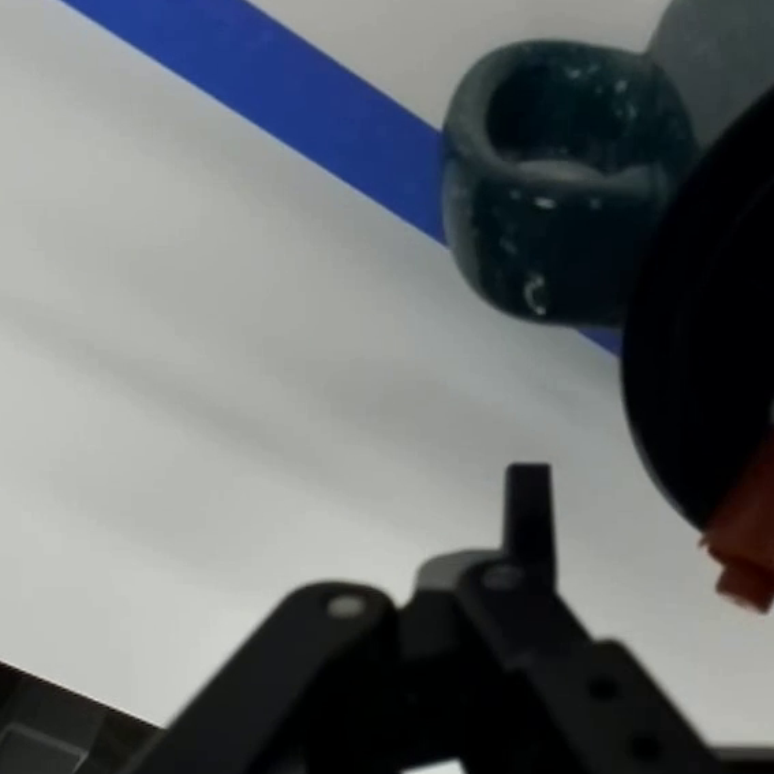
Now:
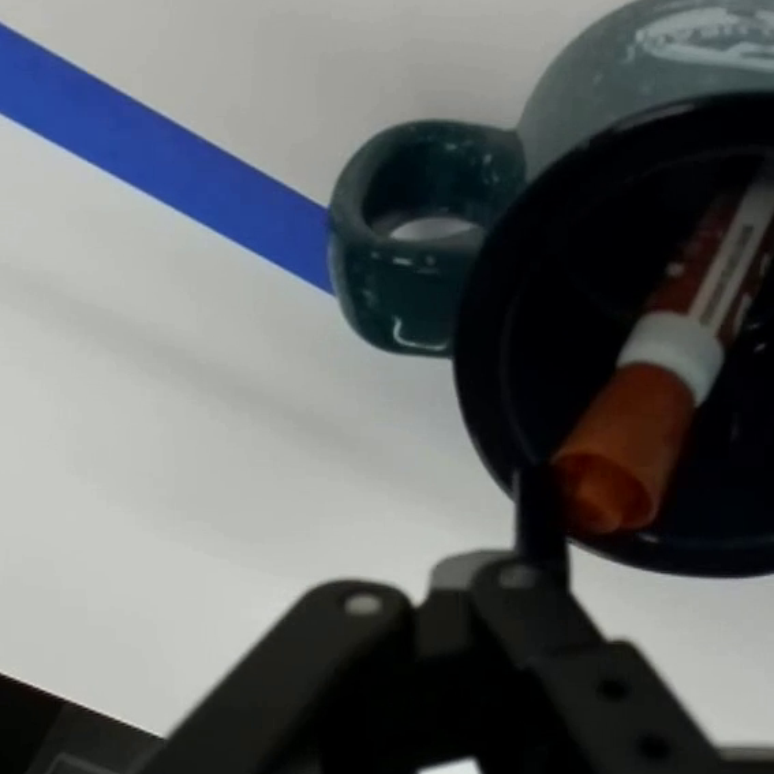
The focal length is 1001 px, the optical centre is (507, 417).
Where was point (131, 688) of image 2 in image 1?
[124, 670]
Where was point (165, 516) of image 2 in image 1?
[181, 481]
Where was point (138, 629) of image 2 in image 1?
[138, 607]
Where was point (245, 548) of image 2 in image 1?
[271, 519]
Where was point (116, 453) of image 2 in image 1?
[130, 406]
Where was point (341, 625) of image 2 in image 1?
on the gripper
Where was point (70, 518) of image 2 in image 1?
[68, 478]
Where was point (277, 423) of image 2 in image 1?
[325, 379]
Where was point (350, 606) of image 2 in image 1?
on the gripper
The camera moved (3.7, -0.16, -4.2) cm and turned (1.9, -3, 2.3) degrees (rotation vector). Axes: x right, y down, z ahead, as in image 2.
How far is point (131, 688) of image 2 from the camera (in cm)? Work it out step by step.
Match in image 1: (124, 670)
Lens distortion: small
Corrected for the turn = (124, 670) rotated by (-1.9, 3, -2.3) degrees = (191, 715)
Disparity in x = 191 - 131 = 60 px
Pixels from centre = 191 - 507 = -316 px
Depth = (focal length * move right - pixels from centre * move ahead) / disparity = (1001 * 3.7 - (-316) * (-4.2)) / 60 = (3703.7 - 1327.2) / 60 = 2376.5 / 60 = 39.6 cm
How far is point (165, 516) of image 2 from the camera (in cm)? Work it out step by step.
Match in image 1: (181, 481)
Lens distortion: small
Corrected for the turn = (181, 481) rotated by (-1.9, 3, -2.3) degrees = (241, 525)
Disparity in x = 241 - 165 = 76 px
Pixels from centre = 241 - 507 = -266 px
Depth = (focal length * move right - pixels from centre * move ahead) / disparity = (1001 * 3.7 - (-266) * (-4.2)) / 76 = (3703.7 - 1117.2) / 76 = 2586.5 / 76 = 34.0 cm
